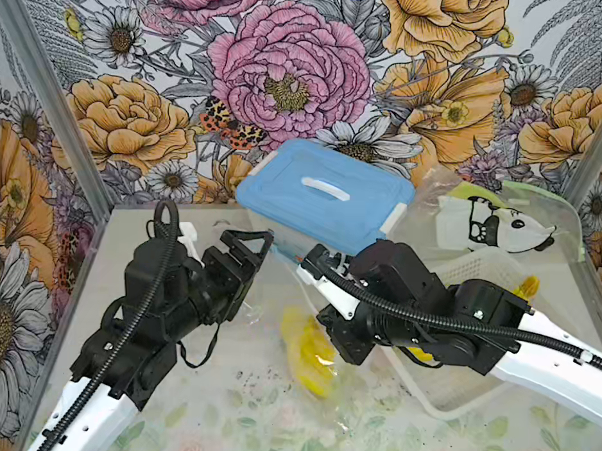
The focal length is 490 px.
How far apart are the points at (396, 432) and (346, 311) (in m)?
0.400
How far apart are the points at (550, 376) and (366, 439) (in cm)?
49.8
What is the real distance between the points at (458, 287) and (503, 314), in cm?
6.8
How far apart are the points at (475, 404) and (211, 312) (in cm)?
47.6
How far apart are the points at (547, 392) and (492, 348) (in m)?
0.074
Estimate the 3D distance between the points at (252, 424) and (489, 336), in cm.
57.0
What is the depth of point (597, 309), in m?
1.066
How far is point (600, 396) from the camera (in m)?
0.432
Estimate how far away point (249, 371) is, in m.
0.954
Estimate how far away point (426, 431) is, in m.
0.881
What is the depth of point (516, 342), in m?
0.447
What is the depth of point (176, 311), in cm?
56.5
